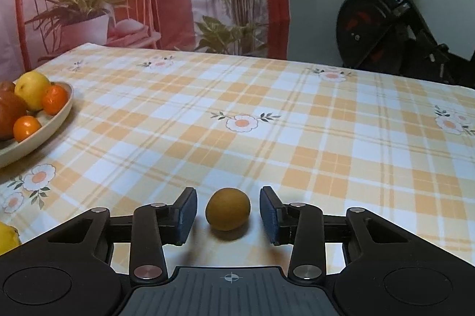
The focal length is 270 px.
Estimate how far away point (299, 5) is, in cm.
135.2
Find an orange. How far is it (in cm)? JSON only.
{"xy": [27, 123], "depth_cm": 23.7}
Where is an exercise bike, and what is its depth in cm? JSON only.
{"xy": [382, 33], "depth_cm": 99.7}
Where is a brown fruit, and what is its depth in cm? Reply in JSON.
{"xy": [227, 210], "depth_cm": 15.1}
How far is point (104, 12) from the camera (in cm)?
65.9
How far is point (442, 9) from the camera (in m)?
0.878
